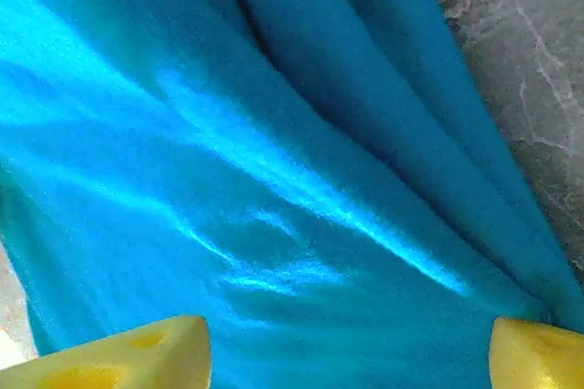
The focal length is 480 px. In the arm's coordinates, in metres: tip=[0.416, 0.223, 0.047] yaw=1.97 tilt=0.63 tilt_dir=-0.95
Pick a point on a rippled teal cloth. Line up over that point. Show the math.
Rippled teal cloth: pixel (259, 174)
Spot straight below the gripper: (385, 299)
Gap right in the image ≈ -0.028 m
Gap up in the image ≈ 0.023 m
Image right, in the arm's axes = (cos(yaw), sin(yaw)) = (cos(1.97), sin(1.97)) = (-0.389, 0.921)
Image up, in the arm's axes = (-sin(yaw), cos(yaw)) = (-0.921, -0.389)
Move = gap right · image right + gap up · image up = -0.028 · (-0.389, 0.921) + 0.023 · (-0.921, -0.389) = (-0.010, -0.035) m
New position = tip + move = (0.416, 0.223) + (-0.010, -0.035) = (0.406, 0.188) m
Distance to move = √((-0.010)² + (-0.035)²) = 0.036 m
Lined up to begin with (within 0.02 m)? 0.036 ≥ 0.02, so no
